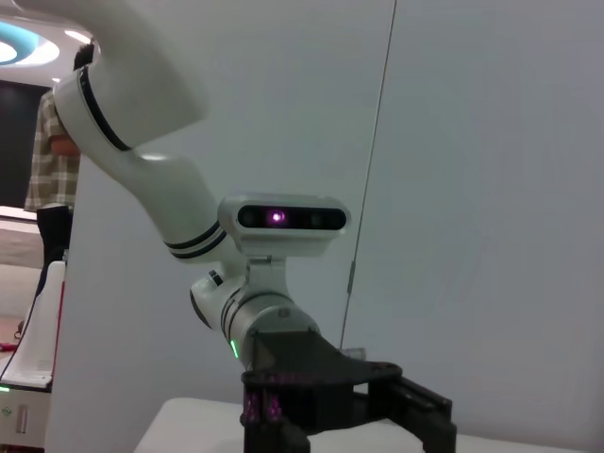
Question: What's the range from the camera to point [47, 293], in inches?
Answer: 78.3 in

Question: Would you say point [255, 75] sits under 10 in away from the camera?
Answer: No

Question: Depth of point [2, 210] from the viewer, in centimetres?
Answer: 443.3 cm

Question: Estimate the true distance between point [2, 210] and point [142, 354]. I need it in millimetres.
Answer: 4265 mm

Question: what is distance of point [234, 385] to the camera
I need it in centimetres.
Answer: 75.2 cm

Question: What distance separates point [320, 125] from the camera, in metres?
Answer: 0.730 m

